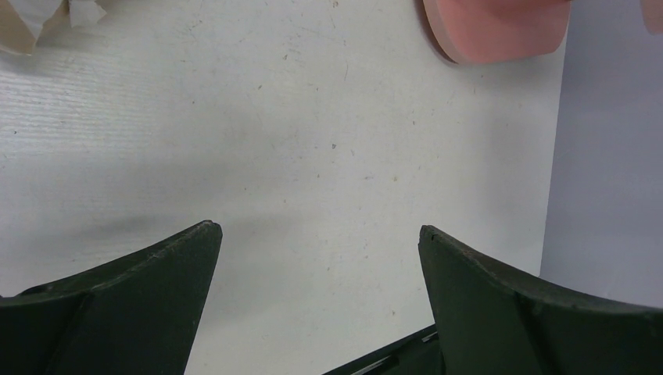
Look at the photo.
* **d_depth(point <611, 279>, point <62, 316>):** 56 centimeters
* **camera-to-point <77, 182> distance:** 19 centimeters
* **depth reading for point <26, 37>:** 13 centimeters
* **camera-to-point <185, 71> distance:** 22 centimeters
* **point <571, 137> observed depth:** 67 centimeters
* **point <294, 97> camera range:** 28 centimeters
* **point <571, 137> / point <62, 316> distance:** 81 centimeters
